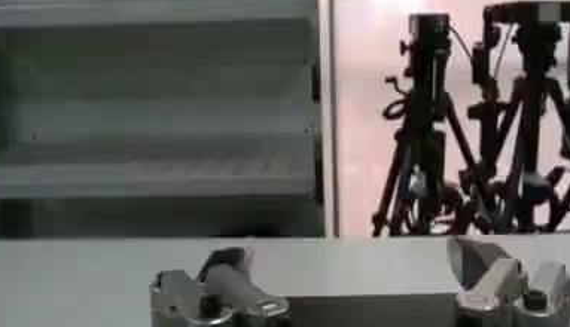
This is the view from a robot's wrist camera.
the spot at column 174, row 182 distance to camera ... 109 cm
camera range to the spot at column 347, row 213 ... 146 cm
nearest pick (the spot at column 564, row 95, the spot at column 152, row 137) ... the spot at column 564, row 95
the spot at column 54, row 103 depth from viewpoint ... 147 cm
nearest pick (the spot at column 209, row 179, the spot at column 67, row 118) ... the spot at column 209, row 179
